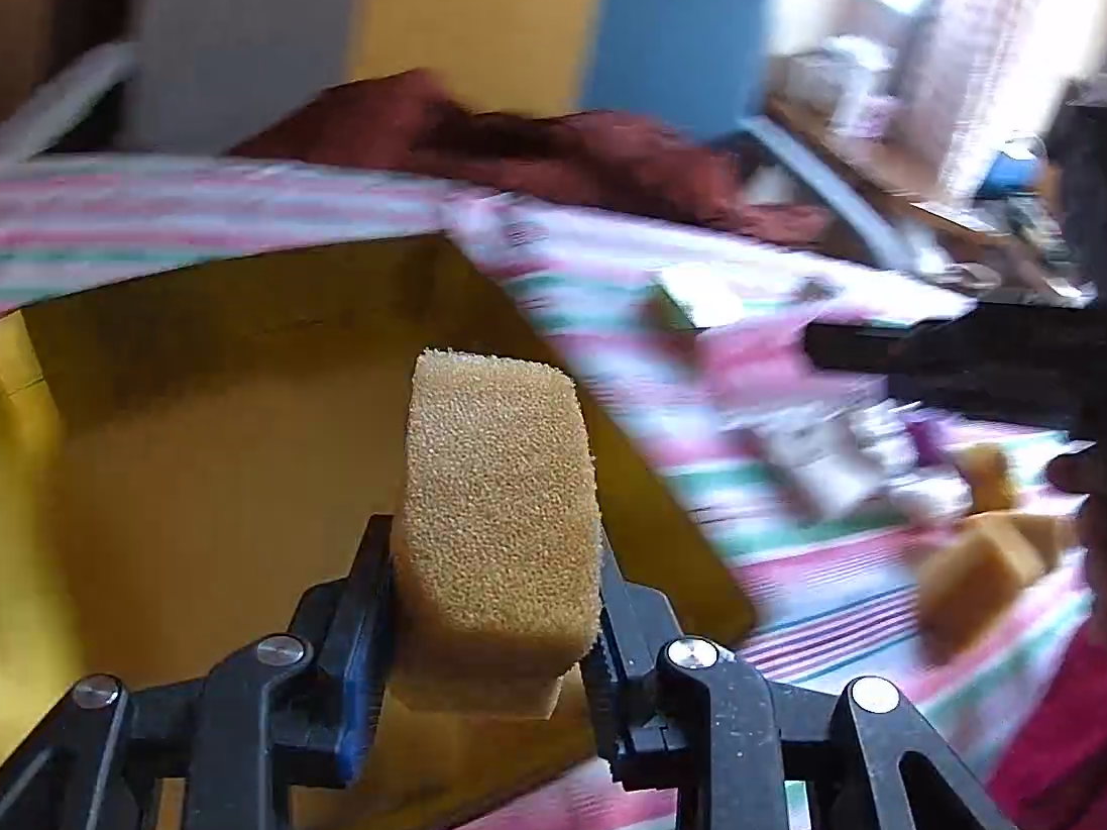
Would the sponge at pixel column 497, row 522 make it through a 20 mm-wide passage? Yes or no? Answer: no
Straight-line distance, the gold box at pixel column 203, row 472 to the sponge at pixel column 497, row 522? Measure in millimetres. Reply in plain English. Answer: Measured point to point, the gold box at pixel column 203, row 472 and the sponge at pixel column 497, row 522 are 218 mm apart.
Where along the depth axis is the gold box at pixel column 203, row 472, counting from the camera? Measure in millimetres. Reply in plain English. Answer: The gold box at pixel column 203, row 472 is at a depth of 268 mm.
